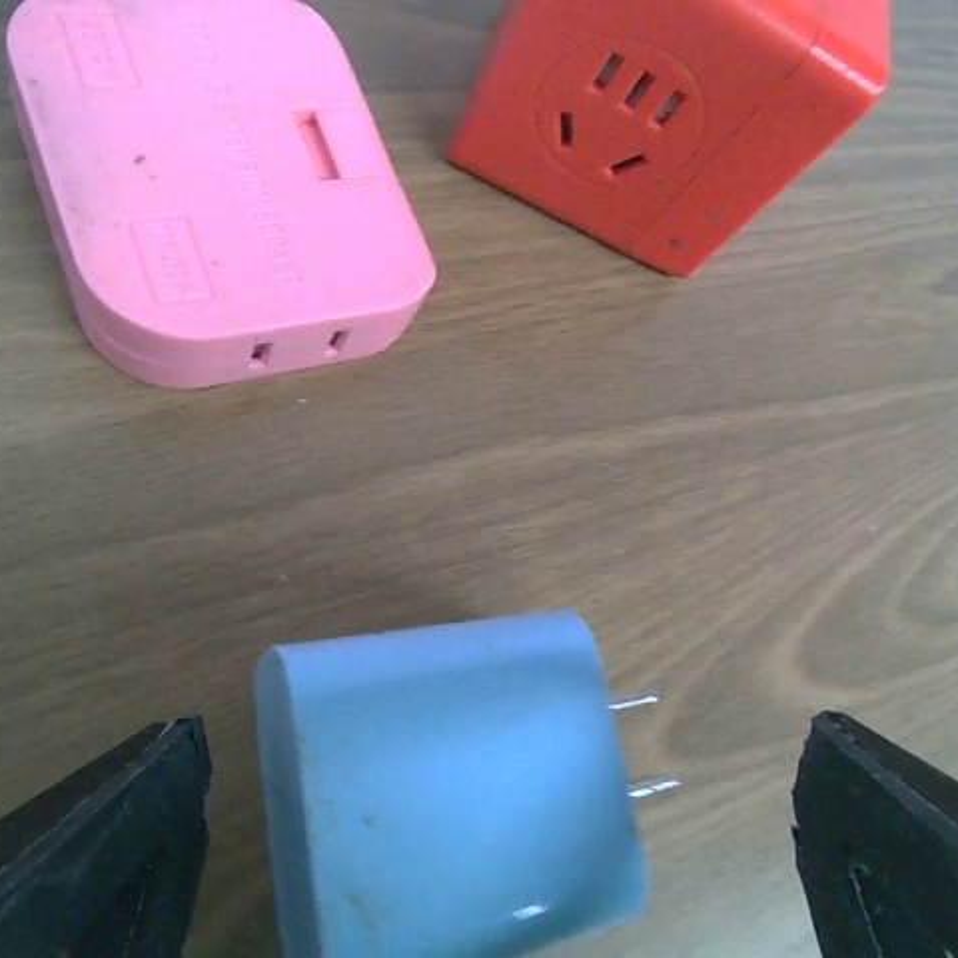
> As a shutter curtain closes across the frame starting from the left, which is hidden last, the pink flat adapter at (208,190) or the light blue plug at (440,781)?
the light blue plug
> Is it untrue that the light blue plug at (440,781) is not left of the red cube socket at (667,110)?
yes
> With left and right reversed by mistake, which of the red cube socket at (667,110) or the pink flat adapter at (208,190) would be picked as 'the one on the right'?
the pink flat adapter
